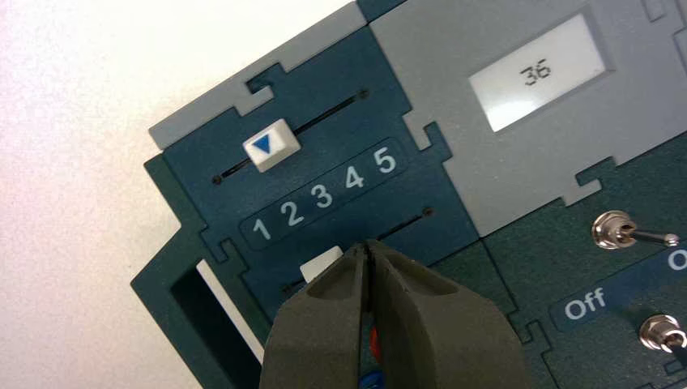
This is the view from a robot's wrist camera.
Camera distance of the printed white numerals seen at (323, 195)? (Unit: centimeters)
14.8 cm.
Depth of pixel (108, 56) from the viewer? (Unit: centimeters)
22.5 cm.
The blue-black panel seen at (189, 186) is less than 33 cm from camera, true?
Yes.
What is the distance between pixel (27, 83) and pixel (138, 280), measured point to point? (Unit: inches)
7.0 in.
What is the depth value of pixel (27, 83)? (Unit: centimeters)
23.0 cm.
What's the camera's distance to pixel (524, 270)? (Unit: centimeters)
15.1 cm.
